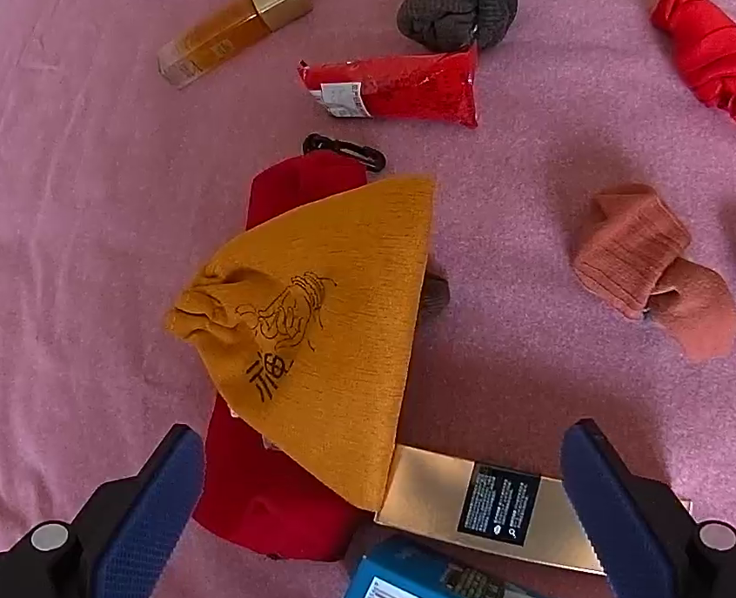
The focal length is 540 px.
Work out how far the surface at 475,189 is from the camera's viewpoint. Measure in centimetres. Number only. 26.5
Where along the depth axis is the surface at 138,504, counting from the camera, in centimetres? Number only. 8.6
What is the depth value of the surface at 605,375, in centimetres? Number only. 22.2
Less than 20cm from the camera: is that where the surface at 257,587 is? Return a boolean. False
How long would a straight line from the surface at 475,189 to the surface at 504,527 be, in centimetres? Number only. 16.3
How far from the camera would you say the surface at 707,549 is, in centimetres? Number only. 6.6
